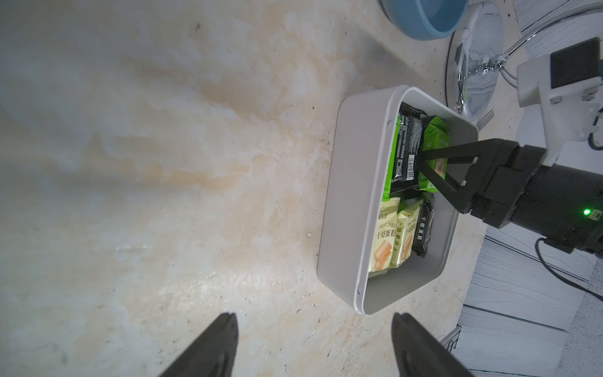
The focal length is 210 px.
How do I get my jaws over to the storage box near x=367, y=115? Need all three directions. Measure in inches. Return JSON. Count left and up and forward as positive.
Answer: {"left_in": -1.9, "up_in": 2.6, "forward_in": 4.3}
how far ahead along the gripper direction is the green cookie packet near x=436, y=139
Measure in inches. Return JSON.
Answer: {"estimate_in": 6.4}
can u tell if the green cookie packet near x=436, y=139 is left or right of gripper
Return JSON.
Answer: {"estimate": "right"}
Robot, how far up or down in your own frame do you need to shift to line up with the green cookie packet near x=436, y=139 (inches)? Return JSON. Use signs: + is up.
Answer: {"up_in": 1.5}
